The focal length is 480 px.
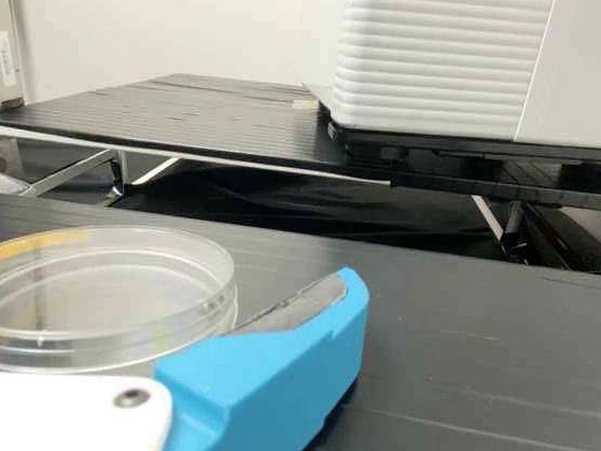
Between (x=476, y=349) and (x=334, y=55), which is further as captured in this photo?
(x=334, y=55)

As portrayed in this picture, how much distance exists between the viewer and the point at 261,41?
3.612 ft

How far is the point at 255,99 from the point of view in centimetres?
80.4

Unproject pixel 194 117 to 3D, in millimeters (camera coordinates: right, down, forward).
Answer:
(-129, -131, 587)

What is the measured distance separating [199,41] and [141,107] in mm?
561

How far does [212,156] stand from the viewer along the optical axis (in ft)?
1.456

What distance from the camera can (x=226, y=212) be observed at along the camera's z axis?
80.5 centimetres

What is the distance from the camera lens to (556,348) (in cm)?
18.5

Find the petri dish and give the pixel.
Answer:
(91, 294)

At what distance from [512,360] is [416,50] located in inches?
8.90

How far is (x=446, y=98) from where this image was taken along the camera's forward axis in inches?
13.54

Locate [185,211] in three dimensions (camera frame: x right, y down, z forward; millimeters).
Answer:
(-190, -23, 795)

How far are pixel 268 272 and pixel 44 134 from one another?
35.4 centimetres

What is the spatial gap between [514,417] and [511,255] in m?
0.616

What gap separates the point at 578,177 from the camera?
447mm

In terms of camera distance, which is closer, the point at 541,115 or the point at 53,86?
the point at 541,115

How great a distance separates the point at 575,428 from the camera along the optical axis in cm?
14.6

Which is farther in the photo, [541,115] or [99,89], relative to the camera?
[99,89]
